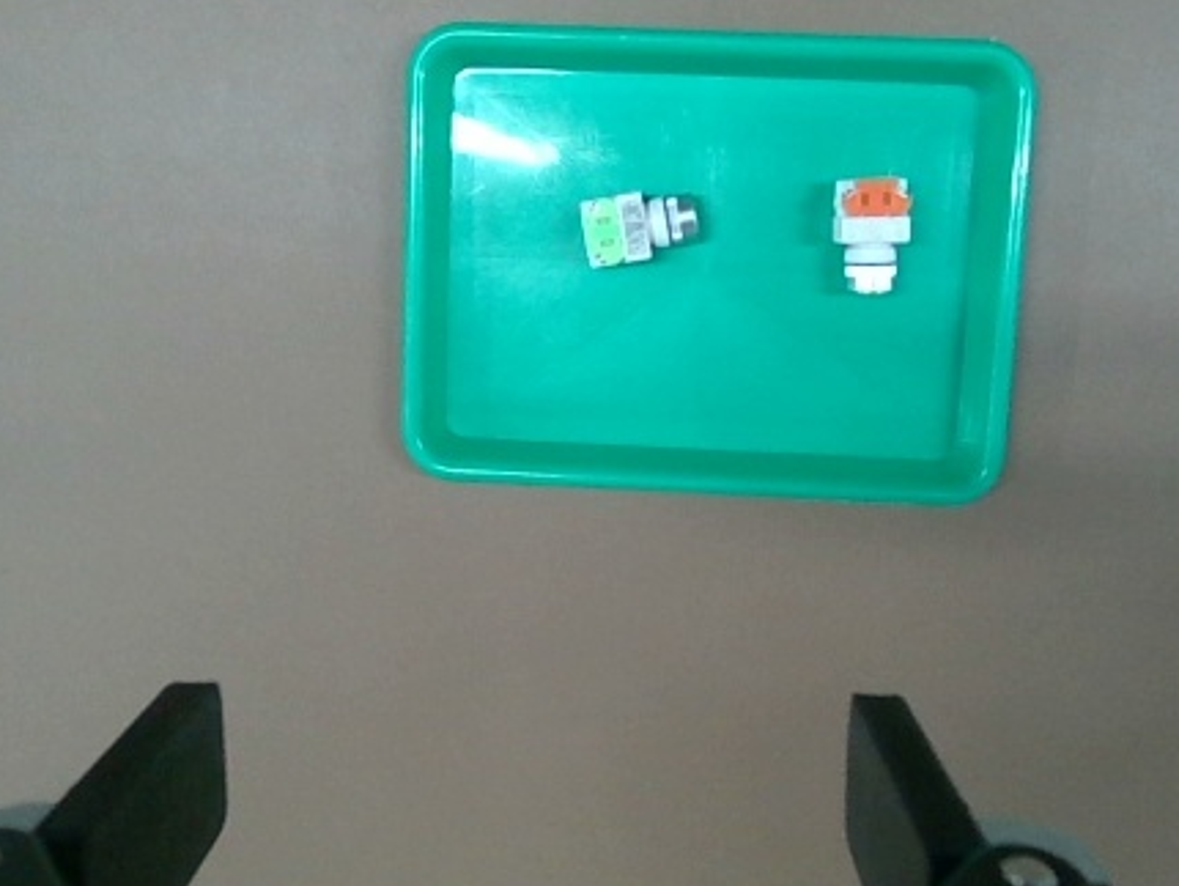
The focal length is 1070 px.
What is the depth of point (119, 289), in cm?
62.1
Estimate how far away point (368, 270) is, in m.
0.614
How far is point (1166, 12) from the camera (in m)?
0.577
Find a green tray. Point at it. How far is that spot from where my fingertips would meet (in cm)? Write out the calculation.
Where the fingertips would meet: at (536, 756), depth ≈ 16.4 cm
Green tray: at (719, 368), depth ≈ 61.3 cm
Forward = object depth − fingertip depth = 61.3 − 16.4 = 44.9 cm
Right of the fingertips ≈ 7.7 cm
Down from the fingertips ≈ -5.4 cm
Total distance = √(forward² + right² + down²) = √(44.9² + 7.7² + (-5.4)²) = 45.9 cm
